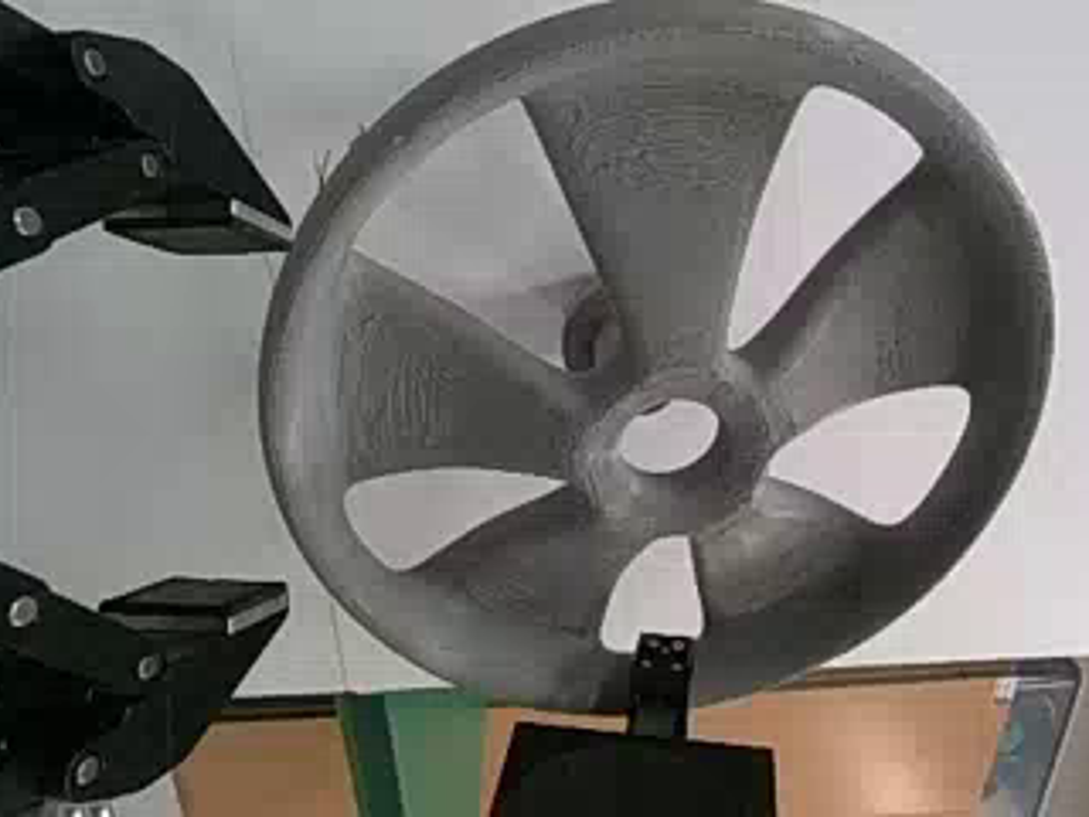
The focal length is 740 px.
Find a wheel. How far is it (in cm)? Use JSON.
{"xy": [665, 188], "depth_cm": 23.1}
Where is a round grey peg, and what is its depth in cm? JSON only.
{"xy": [587, 328], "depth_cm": 35.4}
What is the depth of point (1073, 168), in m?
0.415
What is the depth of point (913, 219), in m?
0.261
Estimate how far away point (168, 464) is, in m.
0.452
